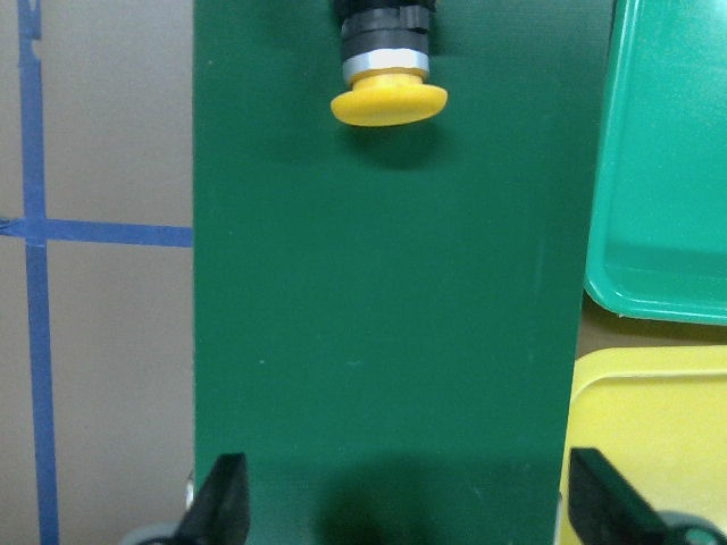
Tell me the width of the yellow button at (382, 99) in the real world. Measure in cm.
1.7 centimetres
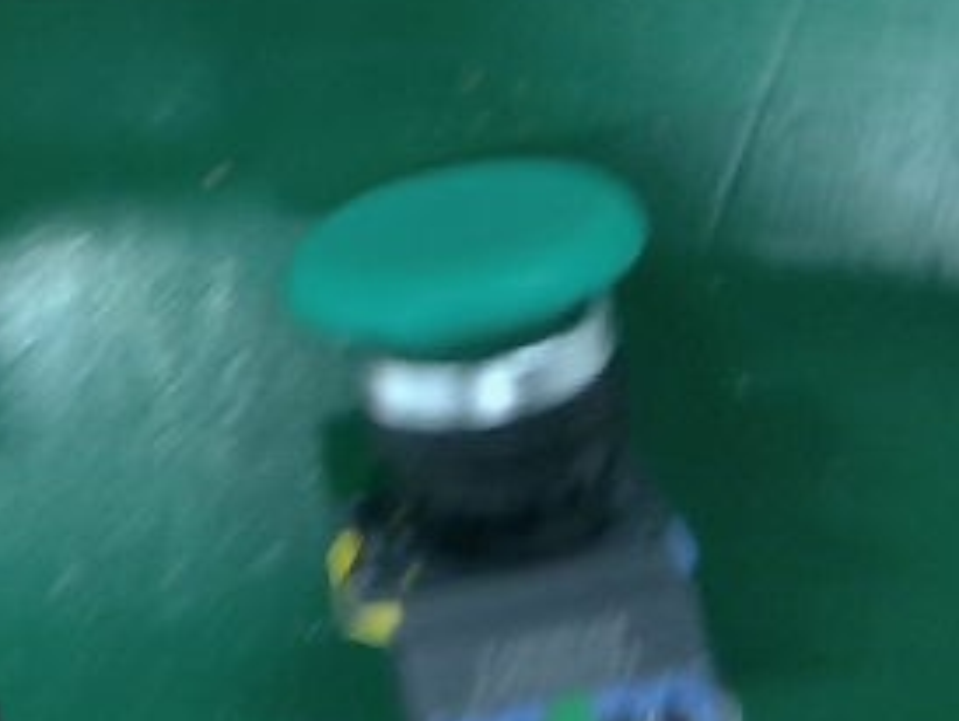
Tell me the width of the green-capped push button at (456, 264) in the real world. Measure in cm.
2.1 centimetres
